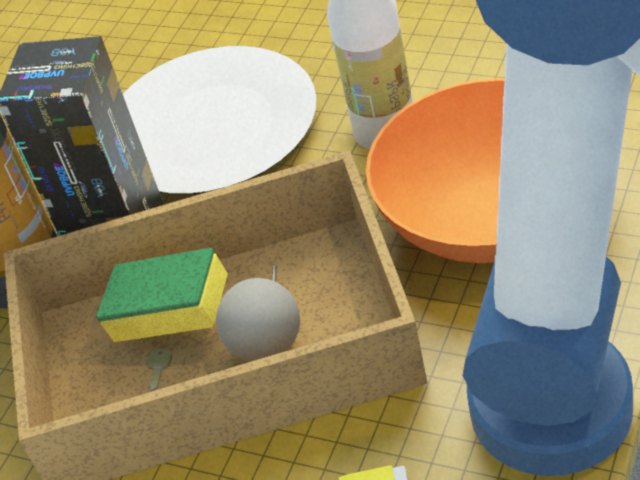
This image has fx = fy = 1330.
**Does the camera see the key at (158, 365) at a greater distance than the surface at (537, 333)?**
Yes.

**If I'm looking through this camera, how far away is the surface at (25, 153)? No need to be exact.**
1087 millimetres.

**Need depth of the box at (76, 133) from the camera. No need to be exact.**
1064 millimetres.

**Estimate how far from the lens the sponge at (162, 295) is. No need to be exact.**
1051 millimetres.

**Let me know the depth of the ball at (257, 319). No need to be exact.**
1022 millimetres.

**How far away from the viewer does the surface at (504, 429) sit? No need to be exact.**
943 millimetres.

**What is the distance between the camera and the surface at (254, 226)? No need to be exact.**
1139 millimetres.

